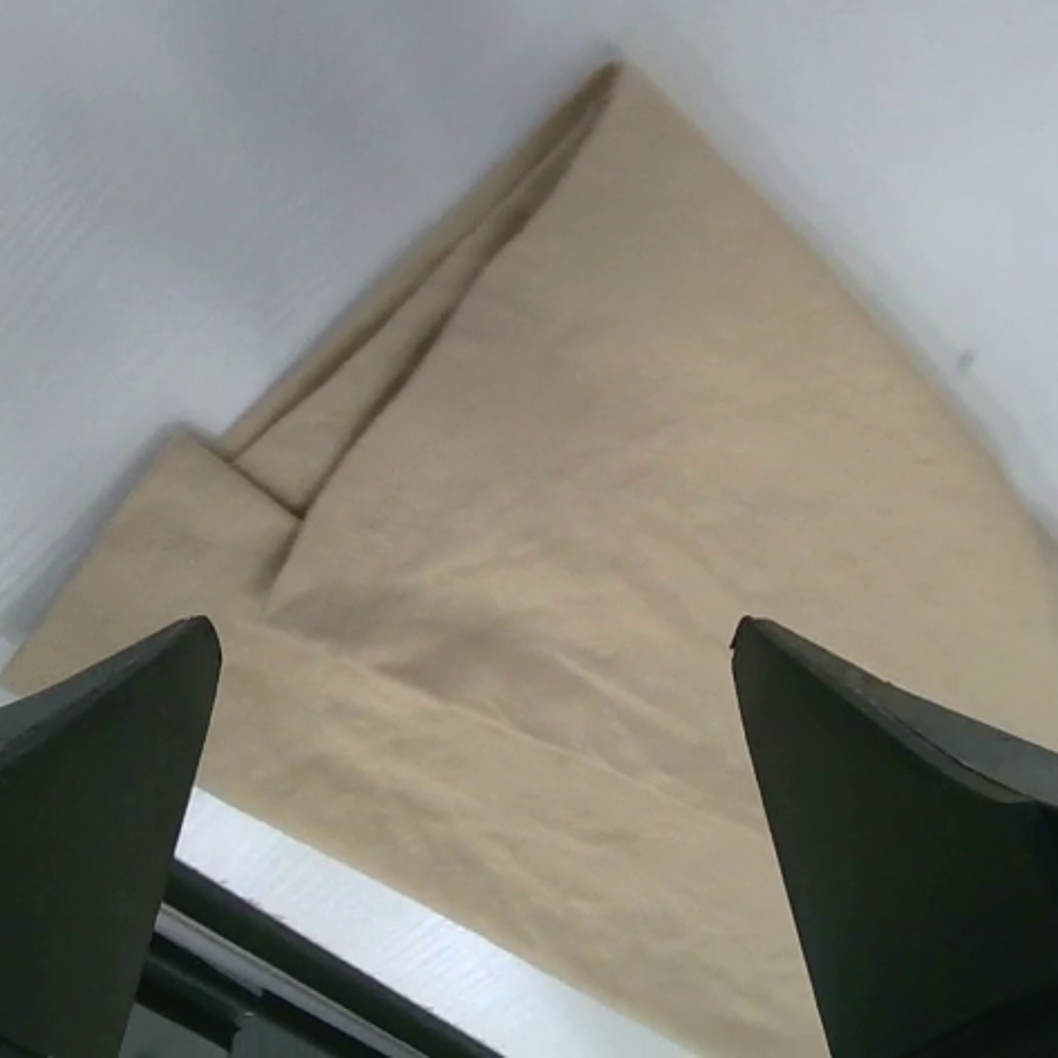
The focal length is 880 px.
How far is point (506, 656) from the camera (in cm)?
25.3
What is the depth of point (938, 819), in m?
0.083
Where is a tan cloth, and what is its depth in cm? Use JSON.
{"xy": [652, 437], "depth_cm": 22.4}
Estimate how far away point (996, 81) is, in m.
0.191
